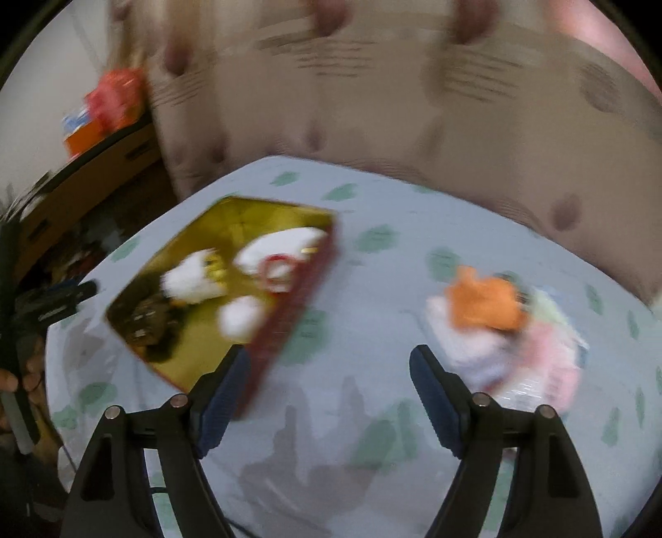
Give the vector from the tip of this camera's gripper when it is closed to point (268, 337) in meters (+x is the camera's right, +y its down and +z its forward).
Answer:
(-0.048, 0.008, 0.061)

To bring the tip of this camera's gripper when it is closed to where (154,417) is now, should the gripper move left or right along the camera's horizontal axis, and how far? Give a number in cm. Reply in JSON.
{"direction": "left", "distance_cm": 5.7}

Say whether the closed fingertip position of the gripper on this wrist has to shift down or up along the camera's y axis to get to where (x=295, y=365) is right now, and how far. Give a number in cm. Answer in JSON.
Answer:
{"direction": "down", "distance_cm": 3.7}

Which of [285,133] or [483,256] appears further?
[285,133]

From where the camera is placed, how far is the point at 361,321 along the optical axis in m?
0.241

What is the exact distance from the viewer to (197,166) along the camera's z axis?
0.637 meters

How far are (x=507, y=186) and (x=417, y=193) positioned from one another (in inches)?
6.37

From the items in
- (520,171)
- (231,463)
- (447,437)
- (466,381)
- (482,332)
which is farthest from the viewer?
(520,171)

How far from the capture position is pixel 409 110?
33.3 cm

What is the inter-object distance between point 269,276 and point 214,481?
19.3 centimetres

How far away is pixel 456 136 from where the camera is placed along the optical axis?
1.042 ft

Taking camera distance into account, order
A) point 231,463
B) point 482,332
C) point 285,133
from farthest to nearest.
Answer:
point 285,133
point 482,332
point 231,463

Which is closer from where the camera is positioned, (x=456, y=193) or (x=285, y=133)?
(x=456, y=193)

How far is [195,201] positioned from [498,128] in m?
0.538

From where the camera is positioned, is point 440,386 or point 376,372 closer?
point 440,386

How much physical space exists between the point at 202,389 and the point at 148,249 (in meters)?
0.364

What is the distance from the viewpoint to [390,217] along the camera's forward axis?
36.0 centimetres

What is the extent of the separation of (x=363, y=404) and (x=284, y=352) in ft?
0.272

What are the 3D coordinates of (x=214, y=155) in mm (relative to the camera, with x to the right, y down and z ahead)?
(-360, -389, 670)

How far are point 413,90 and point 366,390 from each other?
0.417 metres

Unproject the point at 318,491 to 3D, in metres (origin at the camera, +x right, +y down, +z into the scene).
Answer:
(-0.008, 0.152, 0.138)

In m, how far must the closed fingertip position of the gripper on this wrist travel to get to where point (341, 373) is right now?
0.088

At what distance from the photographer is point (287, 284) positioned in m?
0.247

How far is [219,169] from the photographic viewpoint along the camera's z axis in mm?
716

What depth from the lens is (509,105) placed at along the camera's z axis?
0.220 m

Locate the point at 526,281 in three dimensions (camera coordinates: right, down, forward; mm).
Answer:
(261, 1, 266)

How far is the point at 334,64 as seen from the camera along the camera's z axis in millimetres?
325
